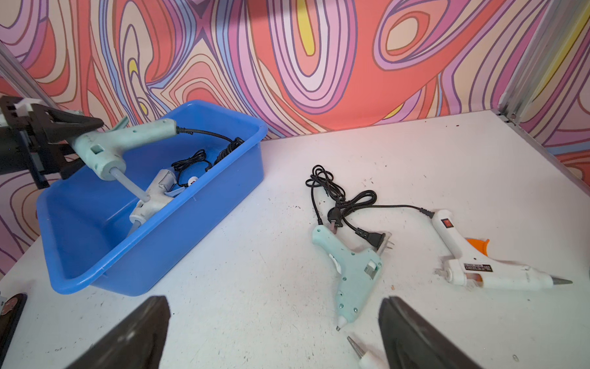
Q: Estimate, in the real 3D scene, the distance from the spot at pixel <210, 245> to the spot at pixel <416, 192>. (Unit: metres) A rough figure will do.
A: 0.40 m
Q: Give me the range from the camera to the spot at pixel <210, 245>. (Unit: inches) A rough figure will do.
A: 16 in
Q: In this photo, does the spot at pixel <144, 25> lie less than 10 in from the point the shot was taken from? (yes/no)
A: no
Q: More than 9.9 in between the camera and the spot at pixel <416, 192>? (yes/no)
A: yes
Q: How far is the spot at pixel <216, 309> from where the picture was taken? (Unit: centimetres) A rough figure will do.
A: 34 cm
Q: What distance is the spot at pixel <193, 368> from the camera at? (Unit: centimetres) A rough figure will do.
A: 29 cm
